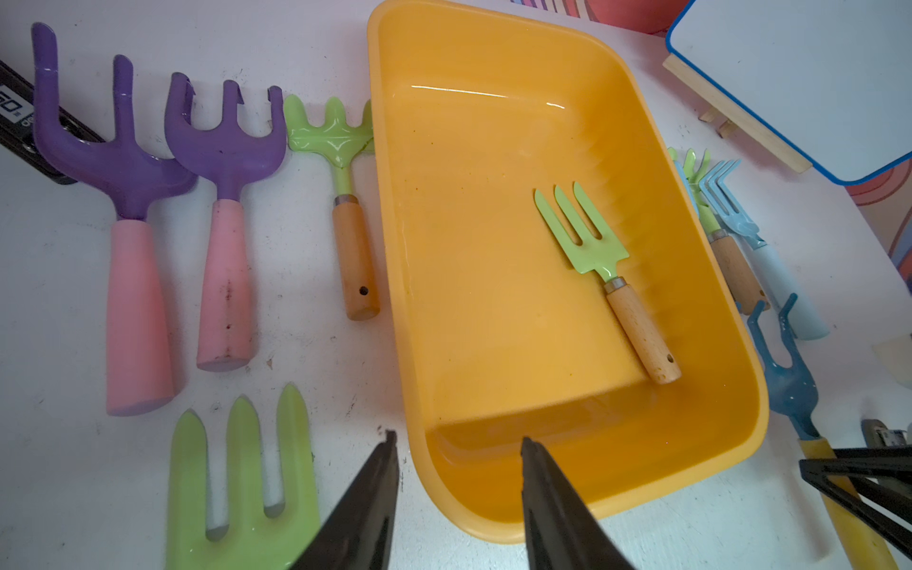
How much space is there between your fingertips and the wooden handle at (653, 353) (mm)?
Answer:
Looks like 232 millimeters.
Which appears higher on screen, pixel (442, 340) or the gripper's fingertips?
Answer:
Pixel (442, 340) is higher in the photo.
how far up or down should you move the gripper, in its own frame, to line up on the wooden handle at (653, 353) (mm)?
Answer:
Move the gripper 80 millimeters down.
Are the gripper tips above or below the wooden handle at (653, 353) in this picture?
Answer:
In the picture, the gripper tips are below the wooden handle at (653, 353).
